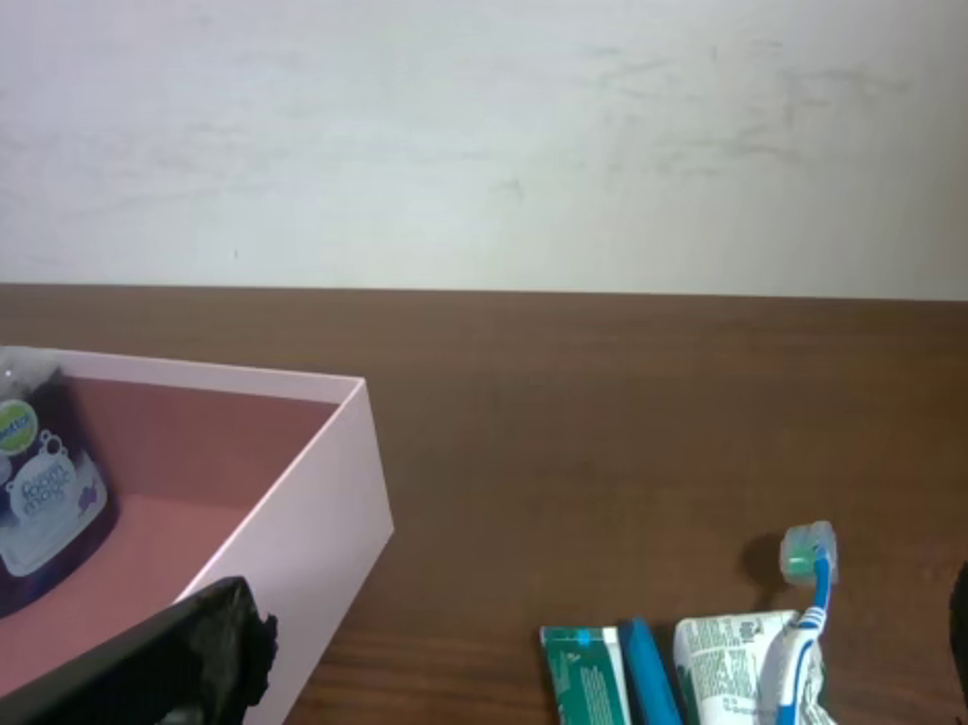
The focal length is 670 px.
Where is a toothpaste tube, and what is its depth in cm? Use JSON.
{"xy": [581, 649], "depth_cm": 27.6}
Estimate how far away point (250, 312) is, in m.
0.59
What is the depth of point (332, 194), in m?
0.59
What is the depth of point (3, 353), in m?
0.28
